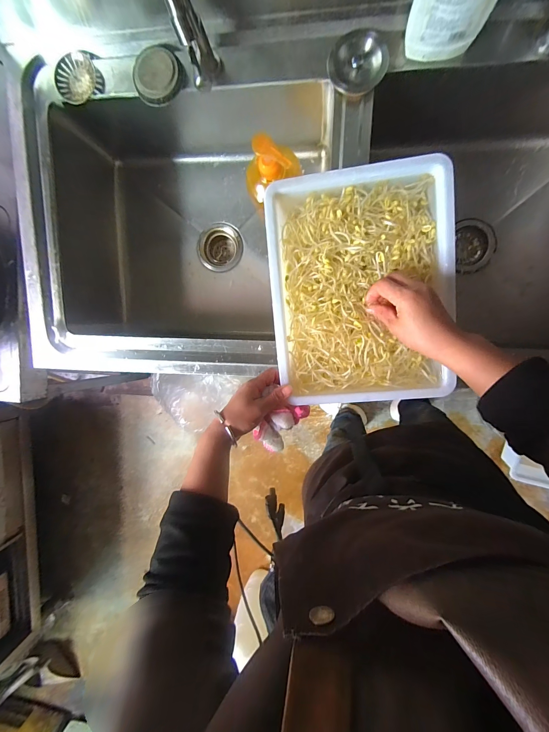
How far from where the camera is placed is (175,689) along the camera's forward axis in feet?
0.889

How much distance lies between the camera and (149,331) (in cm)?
78.4

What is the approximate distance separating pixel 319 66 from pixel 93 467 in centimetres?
164.3

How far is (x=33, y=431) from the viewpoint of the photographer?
1247 millimetres

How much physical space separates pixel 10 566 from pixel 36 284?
1312 millimetres

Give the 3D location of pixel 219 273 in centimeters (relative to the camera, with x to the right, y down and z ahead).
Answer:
(-13.4, -22.5, 71.3)

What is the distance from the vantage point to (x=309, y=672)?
14.8cm

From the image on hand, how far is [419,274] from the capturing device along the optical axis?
0.407 metres

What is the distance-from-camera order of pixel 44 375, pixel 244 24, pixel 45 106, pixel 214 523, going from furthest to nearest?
pixel 44 375
pixel 45 106
pixel 244 24
pixel 214 523

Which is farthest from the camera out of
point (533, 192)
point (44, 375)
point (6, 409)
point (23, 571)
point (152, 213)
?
point (23, 571)

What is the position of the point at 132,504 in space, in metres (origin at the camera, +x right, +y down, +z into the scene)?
(-0.684, 0.670, 1.427)

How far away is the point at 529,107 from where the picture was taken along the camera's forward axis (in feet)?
1.942

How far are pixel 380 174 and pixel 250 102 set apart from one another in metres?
0.364

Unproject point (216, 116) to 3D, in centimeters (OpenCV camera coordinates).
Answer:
(-11.8, -50.3, 59.6)

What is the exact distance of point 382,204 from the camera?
405 mm

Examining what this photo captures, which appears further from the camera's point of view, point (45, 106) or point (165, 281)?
point (165, 281)

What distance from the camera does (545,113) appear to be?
58.0 centimetres

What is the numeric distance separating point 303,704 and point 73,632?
2024 mm

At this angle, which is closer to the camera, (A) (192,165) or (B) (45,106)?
(B) (45,106)

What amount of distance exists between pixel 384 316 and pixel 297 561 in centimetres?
30.3

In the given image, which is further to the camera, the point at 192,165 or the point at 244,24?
the point at 192,165

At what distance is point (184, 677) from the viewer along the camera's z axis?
0.279m

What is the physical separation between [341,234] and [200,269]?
1.353 feet
